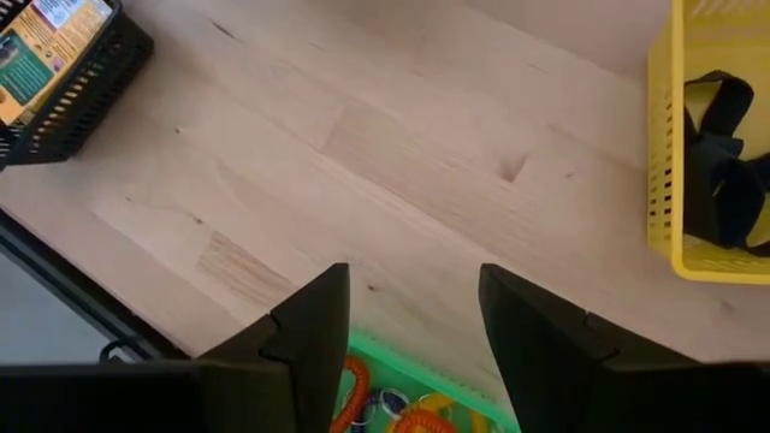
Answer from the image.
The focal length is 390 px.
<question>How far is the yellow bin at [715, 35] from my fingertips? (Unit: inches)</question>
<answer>10</answer>
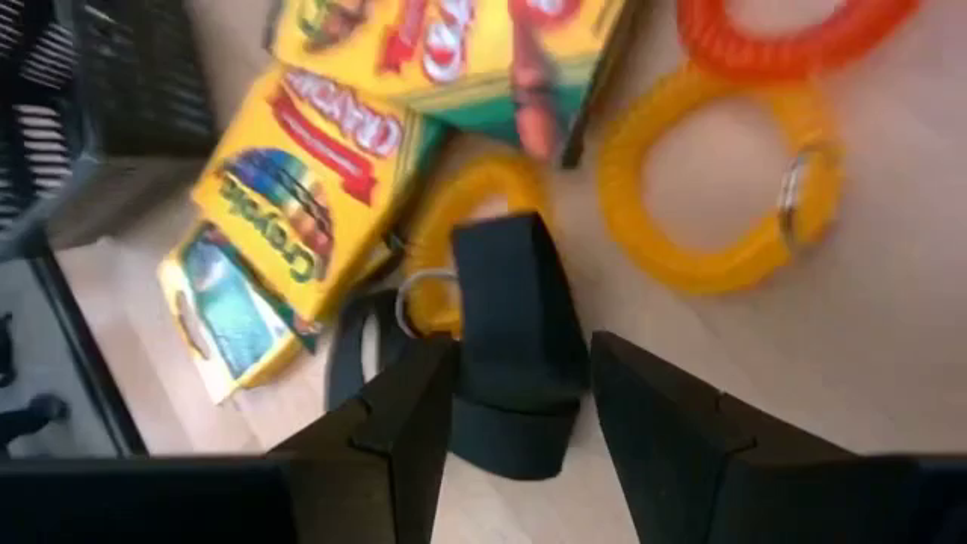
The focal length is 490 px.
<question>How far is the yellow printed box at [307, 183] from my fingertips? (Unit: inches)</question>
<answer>4</answer>
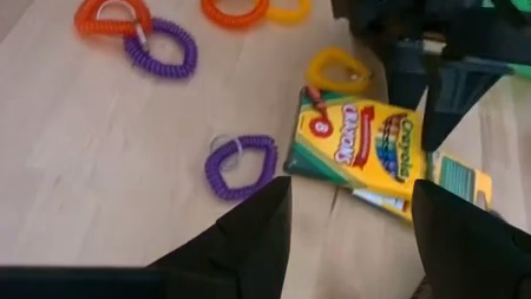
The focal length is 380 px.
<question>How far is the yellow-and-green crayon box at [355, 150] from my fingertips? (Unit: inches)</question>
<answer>7</answer>
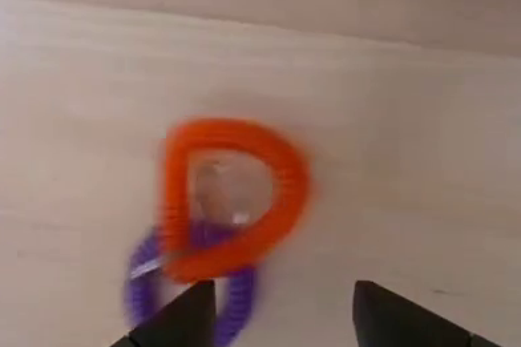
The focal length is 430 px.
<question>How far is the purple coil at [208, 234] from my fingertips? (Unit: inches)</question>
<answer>2</answer>
